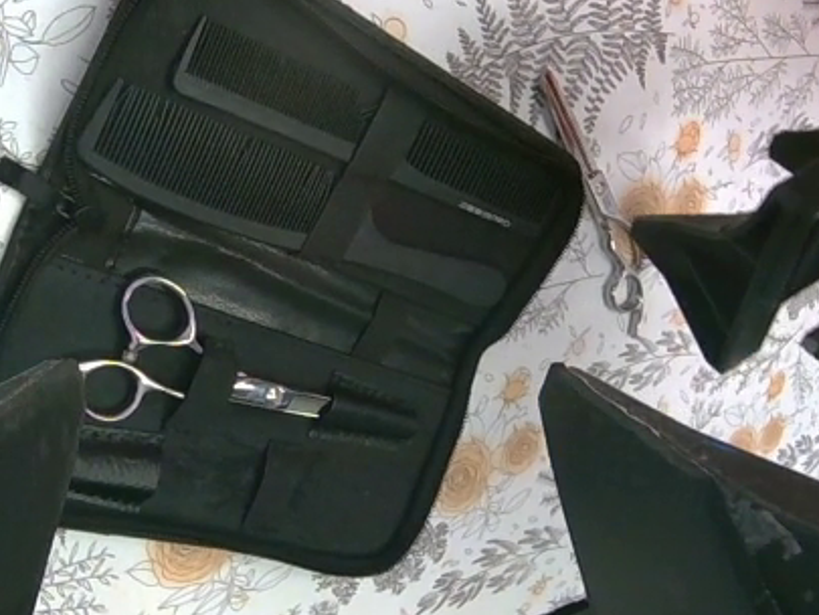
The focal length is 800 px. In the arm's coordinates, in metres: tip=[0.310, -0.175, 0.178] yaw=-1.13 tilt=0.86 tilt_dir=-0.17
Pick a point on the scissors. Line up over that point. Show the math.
Scissors: pixel (251, 391)
Going straight down, the gripper lands at: (77, 262)
Offset right in the picture ~ 0.064 m
Offset up in the picture ~ -0.058 m
Picture right, in the arm's axes = (cos(yaw), sin(yaw)) = (cos(-1.13), sin(-1.13)) = (0.427, -0.904)
Picture up, in the arm's axes = (-sin(yaw), cos(yaw)) = (0.904, 0.427)
Move = offset right * picture right + offset up * picture up = 0.064 * (0.427, -0.904) + (-0.058) * (0.904, 0.427) = (-0.025, -0.083) m
Target = tip + move = (0.310, -0.175) + (-0.025, -0.083) = (0.285, -0.258) m
Length of the move = sqrt((-0.025)**2 + (-0.083)**2) = 0.087 m
Lined up before the move (within 0.02 m)? 0.087 >= 0.02, so no
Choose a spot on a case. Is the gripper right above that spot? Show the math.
Case: pixel (356, 217)
Going straight down, the gripper lands at: (77, 262)
Offset right in the picture ~ 0.107 m
Offset up in the picture ~ 0.009 m
Picture right, in the arm's axes = (cos(yaw), sin(yaw)) = (cos(-1.13), sin(-1.13)) = (0.427, -0.904)
Picture up, in the arm's axes = (-sin(yaw), cos(yaw)) = (0.904, 0.427)
Move = offset right * picture right + offset up * picture up = 0.107 * (0.427, -0.904) + 0.009 * (0.904, 0.427) = (0.054, -0.093) m
Target = tip + move = (0.310, -0.175) + (0.054, -0.093) = (0.364, -0.268) m
Length of the move = sqrt(0.054**2 + (-0.093)**2) = 0.108 m
Lined up (within 0.02 m)? 0.108 >= 0.02, so no
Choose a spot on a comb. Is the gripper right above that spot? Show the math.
Comb: pixel (170, 156)
Going straight down, the gripper lands at: (77, 262)
Offset right in the picture ~ 0.031 m
Offset up in the picture ~ 0.035 m
Picture right, in the arm's axes = (cos(yaw), sin(yaw)) = (cos(-1.13), sin(-1.13)) = (0.427, -0.904)
Picture up, in the arm's axes = (-sin(yaw), cos(yaw)) = (0.904, 0.427)
Move = offset right * picture right + offset up * picture up = 0.031 * (0.427, -0.904) + 0.035 * (0.904, 0.427) = (0.045, -0.013) m
Target = tip + move = (0.310, -0.175) + (0.045, -0.013) = (0.355, -0.188) m
Length of the move = sqrt(0.045**2 + (-0.013)**2) = 0.047 m
Lined up (within 0.02 m)? 0.047 >= 0.02, so no
